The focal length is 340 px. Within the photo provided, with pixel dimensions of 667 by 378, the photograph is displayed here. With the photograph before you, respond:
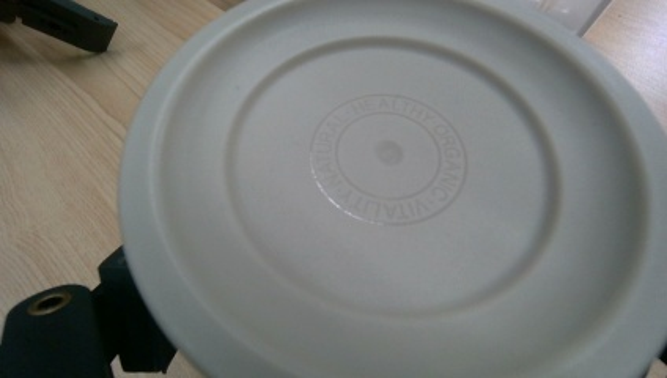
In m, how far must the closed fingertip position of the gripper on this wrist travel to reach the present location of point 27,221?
0.15

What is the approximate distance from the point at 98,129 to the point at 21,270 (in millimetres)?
77

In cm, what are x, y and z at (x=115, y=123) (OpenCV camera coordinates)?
(-11.8, -3.5, 18.5)

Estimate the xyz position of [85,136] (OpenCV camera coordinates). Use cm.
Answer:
(-13.1, -2.8, 18.0)

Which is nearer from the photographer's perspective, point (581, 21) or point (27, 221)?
point (27, 221)

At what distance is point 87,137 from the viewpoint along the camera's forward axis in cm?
17.9

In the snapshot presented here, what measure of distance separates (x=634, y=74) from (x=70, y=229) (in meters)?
0.32

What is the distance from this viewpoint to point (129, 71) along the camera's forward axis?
0.21m

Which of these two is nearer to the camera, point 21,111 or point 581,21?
point 21,111

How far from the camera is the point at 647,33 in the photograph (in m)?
0.22

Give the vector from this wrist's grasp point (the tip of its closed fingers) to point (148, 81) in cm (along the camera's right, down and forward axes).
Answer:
(-11.8, -7.0, 9.0)

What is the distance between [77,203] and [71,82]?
0.289 ft

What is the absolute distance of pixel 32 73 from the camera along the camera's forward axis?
20.4cm

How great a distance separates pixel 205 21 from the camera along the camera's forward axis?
9.12 inches

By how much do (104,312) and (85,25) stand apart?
201 millimetres

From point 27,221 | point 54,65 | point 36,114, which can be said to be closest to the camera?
point 27,221

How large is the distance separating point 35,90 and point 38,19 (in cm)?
3.9

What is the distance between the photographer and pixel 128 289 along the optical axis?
0.06 m

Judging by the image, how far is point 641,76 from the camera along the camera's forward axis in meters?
0.20

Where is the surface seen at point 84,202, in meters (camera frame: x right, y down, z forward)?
(-0.117, 0.006, 0.160)

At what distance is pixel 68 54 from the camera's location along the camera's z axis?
214mm

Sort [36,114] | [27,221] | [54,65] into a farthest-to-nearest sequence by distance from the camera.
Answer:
[54,65], [36,114], [27,221]

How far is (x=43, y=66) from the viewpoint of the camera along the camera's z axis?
8.17 inches

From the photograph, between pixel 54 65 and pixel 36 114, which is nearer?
pixel 36 114

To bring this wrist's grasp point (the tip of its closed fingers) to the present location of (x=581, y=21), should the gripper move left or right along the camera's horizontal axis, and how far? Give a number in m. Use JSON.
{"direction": "right", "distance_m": 0.152}
